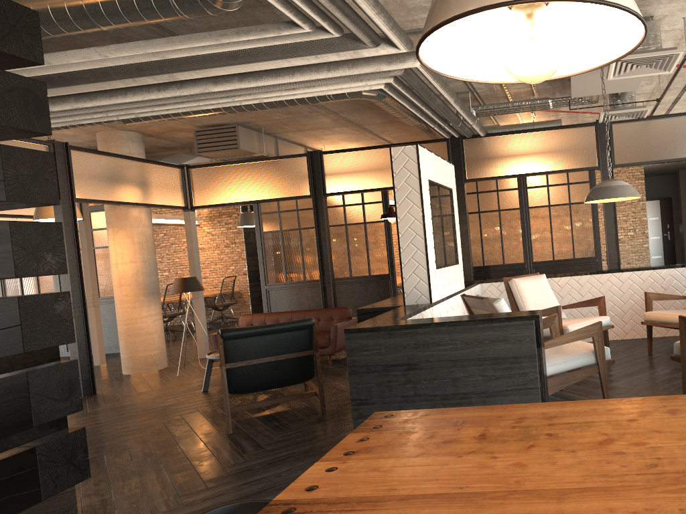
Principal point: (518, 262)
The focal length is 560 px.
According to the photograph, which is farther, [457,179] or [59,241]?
[457,179]

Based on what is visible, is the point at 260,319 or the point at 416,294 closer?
the point at 416,294

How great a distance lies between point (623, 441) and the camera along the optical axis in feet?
4.10

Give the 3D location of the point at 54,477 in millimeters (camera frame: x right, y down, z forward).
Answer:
(-2453, 1136, 2943)

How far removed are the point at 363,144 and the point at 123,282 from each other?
3.96 metres

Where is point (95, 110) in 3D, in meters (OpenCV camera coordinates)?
(-3.66, -1.31, 4.80)

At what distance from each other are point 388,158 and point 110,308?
5.69 metres

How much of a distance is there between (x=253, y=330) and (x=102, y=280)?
6.93 meters

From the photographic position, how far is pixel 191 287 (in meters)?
6.90

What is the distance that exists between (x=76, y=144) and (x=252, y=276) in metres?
5.79

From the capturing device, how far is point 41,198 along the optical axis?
9.82 ft

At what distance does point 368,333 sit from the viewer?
3.33 meters

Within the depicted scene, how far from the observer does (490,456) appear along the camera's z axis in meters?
1.23

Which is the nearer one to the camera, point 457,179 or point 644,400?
point 644,400

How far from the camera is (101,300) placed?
30.2 feet

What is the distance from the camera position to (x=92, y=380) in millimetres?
6115

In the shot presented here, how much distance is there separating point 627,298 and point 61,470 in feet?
17.1

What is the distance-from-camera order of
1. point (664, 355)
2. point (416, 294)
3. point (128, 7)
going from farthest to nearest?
point (664, 355)
point (416, 294)
point (128, 7)

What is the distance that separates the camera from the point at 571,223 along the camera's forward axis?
8.39 metres

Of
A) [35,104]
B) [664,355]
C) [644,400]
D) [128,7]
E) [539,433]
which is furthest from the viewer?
[664,355]

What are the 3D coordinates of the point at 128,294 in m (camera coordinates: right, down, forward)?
(-4.97, 0.41, 7.09)

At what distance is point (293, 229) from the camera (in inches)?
348

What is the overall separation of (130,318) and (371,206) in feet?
11.4
